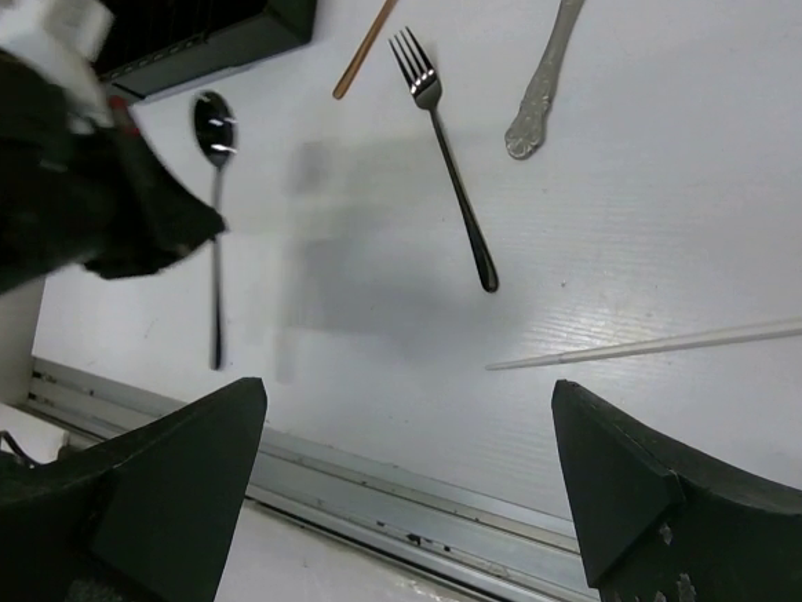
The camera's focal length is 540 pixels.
Prompt: If I crop the image to keep only what lies left of the gripper, will the black spoon at (214,119) still be in the crop?
Response: yes

Prompt: Moving the center of a region of interest from the black spoon at (214,119) over to the iridescent handle at (527,134), is the horizontal move to the left or right?
Response: right

